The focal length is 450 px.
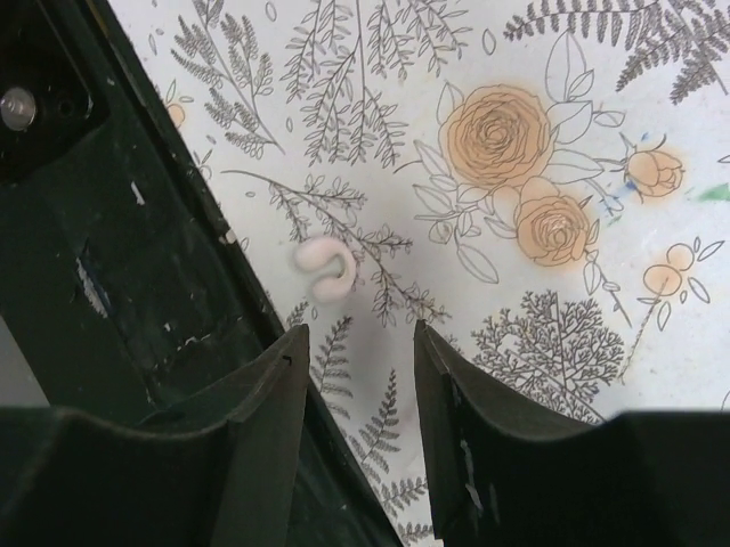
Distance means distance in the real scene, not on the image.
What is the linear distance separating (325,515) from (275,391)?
136mm

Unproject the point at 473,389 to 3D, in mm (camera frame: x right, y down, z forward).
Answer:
(22, 23, 91)

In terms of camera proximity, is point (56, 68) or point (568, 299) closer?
point (568, 299)

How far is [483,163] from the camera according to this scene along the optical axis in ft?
0.564

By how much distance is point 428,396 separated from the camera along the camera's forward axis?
0.116 m

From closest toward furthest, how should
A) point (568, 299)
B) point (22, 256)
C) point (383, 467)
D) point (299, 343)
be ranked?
point (299, 343) → point (568, 299) → point (383, 467) → point (22, 256)

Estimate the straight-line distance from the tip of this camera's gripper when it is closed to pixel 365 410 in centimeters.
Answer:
5.5

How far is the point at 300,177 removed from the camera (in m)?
0.187

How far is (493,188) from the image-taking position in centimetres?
17.2

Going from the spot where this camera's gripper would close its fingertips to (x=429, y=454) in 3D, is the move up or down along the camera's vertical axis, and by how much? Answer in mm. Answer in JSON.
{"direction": "down", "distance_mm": 27}

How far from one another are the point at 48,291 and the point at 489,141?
0.715ft

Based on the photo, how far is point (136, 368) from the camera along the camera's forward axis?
21.2 cm

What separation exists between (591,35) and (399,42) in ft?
0.230

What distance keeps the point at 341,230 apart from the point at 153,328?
10.3cm

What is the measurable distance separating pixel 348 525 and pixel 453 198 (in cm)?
15.0

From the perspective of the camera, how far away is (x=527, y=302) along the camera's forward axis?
173mm

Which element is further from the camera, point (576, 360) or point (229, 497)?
point (576, 360)

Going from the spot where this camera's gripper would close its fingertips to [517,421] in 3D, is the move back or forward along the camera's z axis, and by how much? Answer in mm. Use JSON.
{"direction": "back", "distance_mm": 76}

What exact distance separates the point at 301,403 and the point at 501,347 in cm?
8.6

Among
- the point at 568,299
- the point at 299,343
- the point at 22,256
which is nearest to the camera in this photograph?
the point at 299,343

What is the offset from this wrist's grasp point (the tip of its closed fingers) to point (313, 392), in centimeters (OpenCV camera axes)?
(-2.1, 3.0, 4.5)

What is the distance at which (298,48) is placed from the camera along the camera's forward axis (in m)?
0.183

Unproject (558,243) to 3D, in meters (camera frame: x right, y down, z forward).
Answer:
(0.073, -0.013, 0.169)

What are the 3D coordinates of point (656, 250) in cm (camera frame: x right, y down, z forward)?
(10.6, -1.0, 16.2)

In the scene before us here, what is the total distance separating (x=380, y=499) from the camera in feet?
0.629

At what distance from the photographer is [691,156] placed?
15.7cm

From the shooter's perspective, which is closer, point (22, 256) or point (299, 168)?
point (299, 168)
